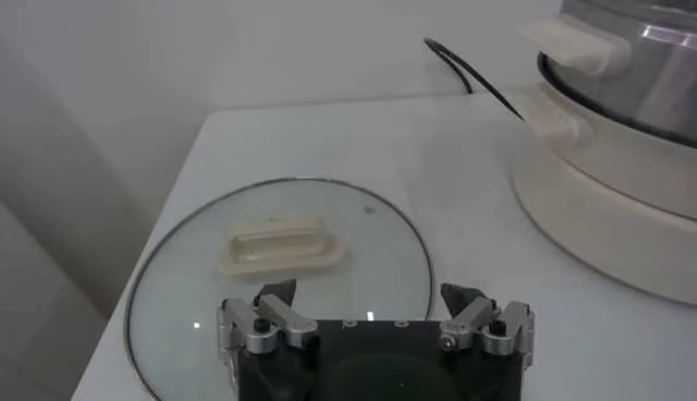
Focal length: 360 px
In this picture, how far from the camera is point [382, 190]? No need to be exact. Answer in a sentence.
The camera's distance to point [382, 190] comes out to 17 inches.
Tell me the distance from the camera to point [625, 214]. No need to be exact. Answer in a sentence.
The distance between the lens and point [625, 214] is 12 inches.
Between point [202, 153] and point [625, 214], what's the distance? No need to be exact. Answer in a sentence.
Point [202, 153] and point [625, 214] are 19 inches apart.
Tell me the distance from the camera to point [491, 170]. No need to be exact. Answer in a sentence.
The z-distance from the camera to point [491, 170] is 18 inches.
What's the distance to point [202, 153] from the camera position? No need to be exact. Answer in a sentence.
Point [202, 153] has a depth from the camera of 20 inches.
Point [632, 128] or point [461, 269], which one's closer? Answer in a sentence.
Between point [461, 269] and point [632, 128], the one closer to the camera is point [632, 128].
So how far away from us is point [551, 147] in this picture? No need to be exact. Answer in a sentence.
The range from the camera to point [551, 147] is 13 inches.
